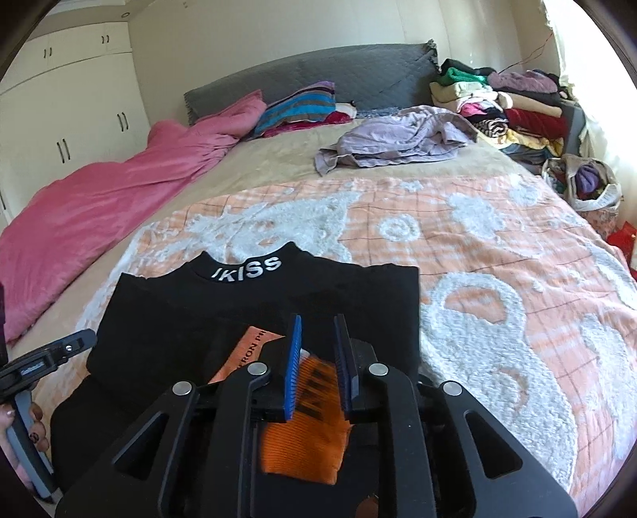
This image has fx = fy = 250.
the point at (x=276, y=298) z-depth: 25cm
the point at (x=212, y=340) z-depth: 20cm
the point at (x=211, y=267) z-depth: 31cm
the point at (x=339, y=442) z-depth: 12cm
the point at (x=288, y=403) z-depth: 7cm
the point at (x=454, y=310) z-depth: 20cm
